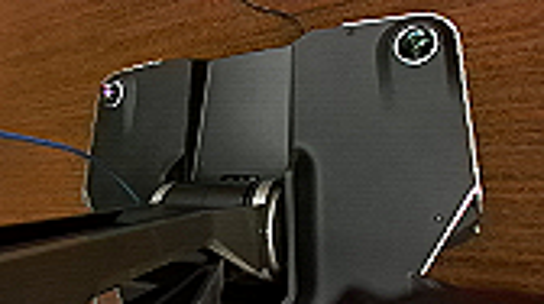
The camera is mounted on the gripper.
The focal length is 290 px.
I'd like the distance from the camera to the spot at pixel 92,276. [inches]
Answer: Approximately 6.3in.
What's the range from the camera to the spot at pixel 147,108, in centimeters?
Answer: Looks like 55.4cm.
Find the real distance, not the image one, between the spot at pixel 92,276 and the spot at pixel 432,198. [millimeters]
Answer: approx 362mm
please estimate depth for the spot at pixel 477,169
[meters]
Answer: Depth: 0.356m.
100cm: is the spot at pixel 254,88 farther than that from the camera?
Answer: nope
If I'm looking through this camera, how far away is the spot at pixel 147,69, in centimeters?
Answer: The depth is 57.2cm.
